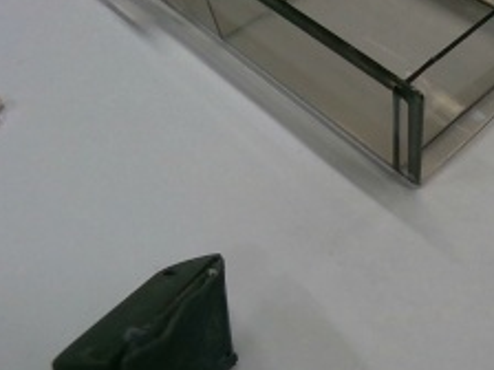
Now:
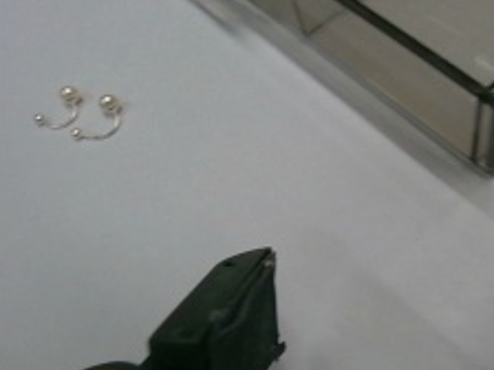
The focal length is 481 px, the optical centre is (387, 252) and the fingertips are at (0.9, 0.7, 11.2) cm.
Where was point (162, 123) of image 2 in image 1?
[51, 124]
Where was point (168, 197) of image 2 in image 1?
[49, 205]
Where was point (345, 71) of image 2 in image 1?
[264, 77]
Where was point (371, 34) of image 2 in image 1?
[291, 35]
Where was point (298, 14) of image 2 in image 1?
[213, 15]
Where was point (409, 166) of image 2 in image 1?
[327, 175]
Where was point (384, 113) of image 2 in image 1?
[304, 120]
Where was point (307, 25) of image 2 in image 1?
[224, 27]
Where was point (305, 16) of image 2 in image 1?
[221, 17]
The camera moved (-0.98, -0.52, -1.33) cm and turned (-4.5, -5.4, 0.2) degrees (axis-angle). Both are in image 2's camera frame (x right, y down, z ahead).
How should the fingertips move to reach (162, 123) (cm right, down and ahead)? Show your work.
In image 1: (51, 124)
Lens distortion: small
With the camera's turn undone = (51, 124) rotated by (4.5, 5.4, -0.2) degrees = (107, 93)
Disparity in x = 107 - 162 = -55 px
Pixels from centre = 107 - 387 = -280 px
Depth = (focal length * move right - pixels from centre * move ahead) / disparity = (481 * (-0.98) - (-280) * (-1.33)) / (-55) = (-471.38 - 372.4) / (-55) = -843.78 / (-55) = 15.3 cm
Right of the camera = (x - centre x) * depth / focal length = (162 - 387) * 15.3 / 481 = -7.2 cm
Down from the camera = (y - centre y) * depth / focal length = (123 - 252) * 15.3 / 481 = -4.1 cm
From the fingertips = (right, down, depth) - fingertips = (-7.2, -4.1, 15.3) - (0.9, 0.7, 11.2) = (-8.1, -4.8, 4.1) cm
Between the fingers? no
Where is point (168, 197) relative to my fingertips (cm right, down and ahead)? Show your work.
In image 1: (49, 205)
Lens distortion: small
With the camera's turn undone = (49, 205) rotated by (4.5, 5.4, -0.2) degrees = (109, 171)
Disparity in x = 109 - 168 = -59 px
Pixels from centre = 109 - 387 = -278 px
Depth = (focal length * move right - pixels from centre * move ahead) / disparity = (481 * (-0.98) - (-278) * (-1.33)) / (-59) = (-471.38 - 369.74) / (-59) = -841.12 / (-59) = 14.3 cm
Right of the camera = (x - centre x) * depth / focal length = (168 - 387) * 14.3 / 481 = -6.5 cm
Down from the camera = (y - centre y) * depth / focal length = (197 - 252) * 14.3 / 481 = -1.6 cm
From the fingertips = (right, down, depth) - fingertips = (-6.5, -1.6, 14.3) - (0.9, 0.7, 11.2) = (-7.4, -2.3, 3.1) cm
Between the fingers? no
